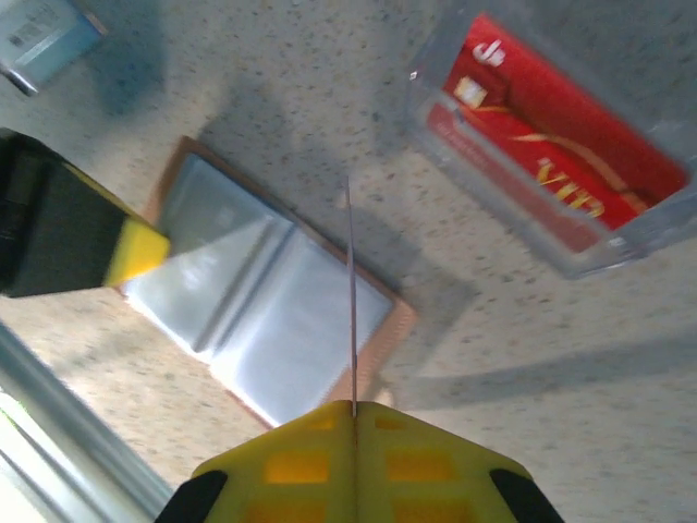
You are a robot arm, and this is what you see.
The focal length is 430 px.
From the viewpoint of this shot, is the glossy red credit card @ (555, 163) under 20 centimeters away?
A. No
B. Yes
B

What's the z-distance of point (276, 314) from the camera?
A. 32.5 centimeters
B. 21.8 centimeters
B

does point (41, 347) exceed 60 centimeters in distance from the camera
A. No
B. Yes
A

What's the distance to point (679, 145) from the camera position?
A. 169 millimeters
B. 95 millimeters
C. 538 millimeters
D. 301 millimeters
A

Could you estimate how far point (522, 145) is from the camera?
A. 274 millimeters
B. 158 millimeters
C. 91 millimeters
B

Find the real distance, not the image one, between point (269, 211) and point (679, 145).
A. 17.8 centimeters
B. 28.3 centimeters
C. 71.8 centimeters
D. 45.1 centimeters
A

